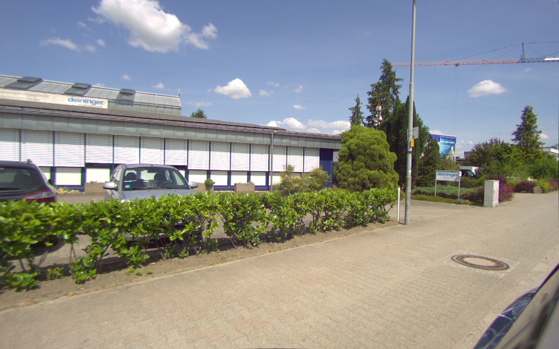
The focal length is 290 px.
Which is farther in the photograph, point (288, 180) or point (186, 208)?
point (288, 180)

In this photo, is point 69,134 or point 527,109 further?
point 527,109

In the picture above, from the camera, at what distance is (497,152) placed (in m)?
35.6

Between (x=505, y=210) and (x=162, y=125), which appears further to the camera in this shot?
(x=162, y=125)

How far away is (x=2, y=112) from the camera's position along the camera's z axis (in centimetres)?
1151

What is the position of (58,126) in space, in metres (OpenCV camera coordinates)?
(-9.23, -1.81, 12.28)

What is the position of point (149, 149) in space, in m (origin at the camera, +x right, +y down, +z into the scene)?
(-6.15, -1.01, 14.03)

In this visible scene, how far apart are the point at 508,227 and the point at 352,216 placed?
4.04 meters

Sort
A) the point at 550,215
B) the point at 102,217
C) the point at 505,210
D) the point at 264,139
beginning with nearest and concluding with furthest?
the point at 102,217 < the point at 550,215 < the point at 505,210 < the point at 264,139

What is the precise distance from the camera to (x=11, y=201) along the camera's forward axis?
147 inches

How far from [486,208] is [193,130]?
13121 mm

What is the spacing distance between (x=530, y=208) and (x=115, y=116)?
17704mm

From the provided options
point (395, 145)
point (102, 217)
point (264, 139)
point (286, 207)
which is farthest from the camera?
point (395, 145)

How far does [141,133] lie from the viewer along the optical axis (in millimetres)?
13574

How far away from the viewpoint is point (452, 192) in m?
14.4

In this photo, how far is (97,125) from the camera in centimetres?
1286

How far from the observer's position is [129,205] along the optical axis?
3.96m

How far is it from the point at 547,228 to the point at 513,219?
1505mm

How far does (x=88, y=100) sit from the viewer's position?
63.9ft

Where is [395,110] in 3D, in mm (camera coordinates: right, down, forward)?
(7189, -3487, 17362)

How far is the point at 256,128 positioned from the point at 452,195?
10551mm

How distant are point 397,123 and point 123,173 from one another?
668 inches

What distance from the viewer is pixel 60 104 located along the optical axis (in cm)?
1563
